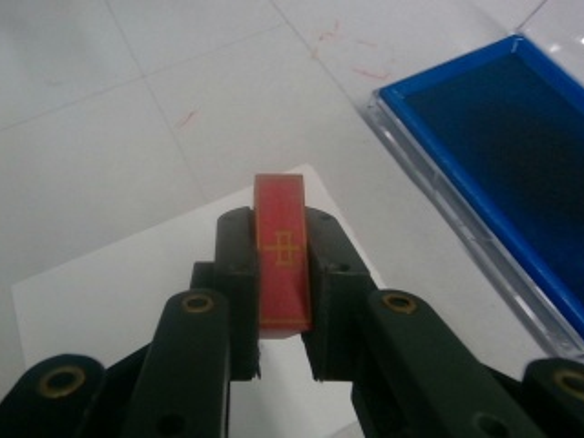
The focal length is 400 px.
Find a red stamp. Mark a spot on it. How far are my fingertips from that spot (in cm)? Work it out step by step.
Where the fingertips would meet: at (269, 241), depth ≈ 11.2 cm
Red stamp: at (281, 249), depth ≈ 8.8 cm
Ahead = object depth - fingertip depth = 8.8 - 11.2 = -2.4 cm
Right of the fingertips ≈ 0.1 cm
Down from the fingertips ≈ 0.0 cm
Total distance = √(ahead² + right² + down²) = √((-2.4)² + 0.1² + 0.0²) = 2.4 cm
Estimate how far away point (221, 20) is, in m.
0.238
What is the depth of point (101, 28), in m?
0.241
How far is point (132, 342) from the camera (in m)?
0.160
